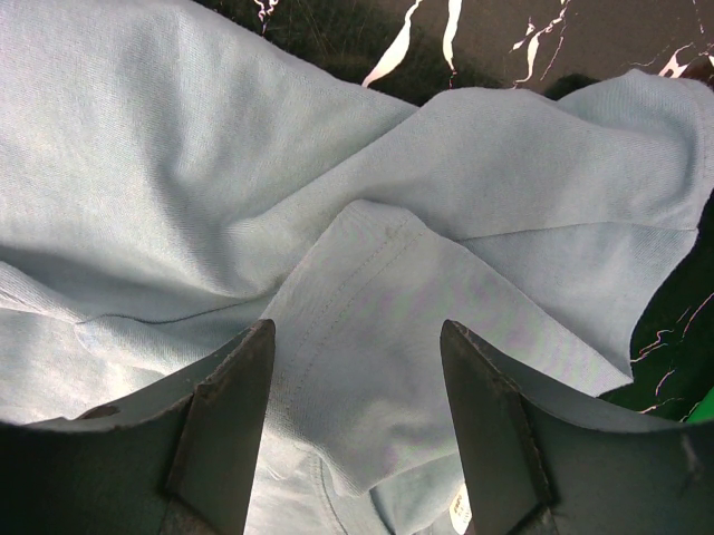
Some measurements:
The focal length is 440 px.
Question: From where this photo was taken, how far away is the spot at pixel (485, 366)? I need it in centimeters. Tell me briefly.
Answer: Seen from the camera, the spot at pixel (485, 366) lies at a depth of 10.1 cm.

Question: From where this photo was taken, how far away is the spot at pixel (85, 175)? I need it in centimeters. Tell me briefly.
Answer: Seen from the camera, the spot at pixel (85, 175) lies at a depth of 14.2 cm.

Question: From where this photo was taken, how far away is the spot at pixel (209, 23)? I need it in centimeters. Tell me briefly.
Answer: Seen from the camera, the spot at pixel (209, 23) lies at a depth of 13.1 cm.

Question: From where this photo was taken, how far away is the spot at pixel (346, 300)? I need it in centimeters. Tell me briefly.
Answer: Seen from the camera, the spot at pixel (346, 300) lies at a depth of 15.6 cm.

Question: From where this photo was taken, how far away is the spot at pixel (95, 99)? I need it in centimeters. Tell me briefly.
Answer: Seen from the camera, the spot at pixel (95, 99) lies at a depth of 13.0 cm.

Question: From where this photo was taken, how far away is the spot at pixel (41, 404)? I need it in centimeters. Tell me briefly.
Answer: Seen from the camera, the spot at pixel (41, 404) lies at a depth of 19.6 cm.

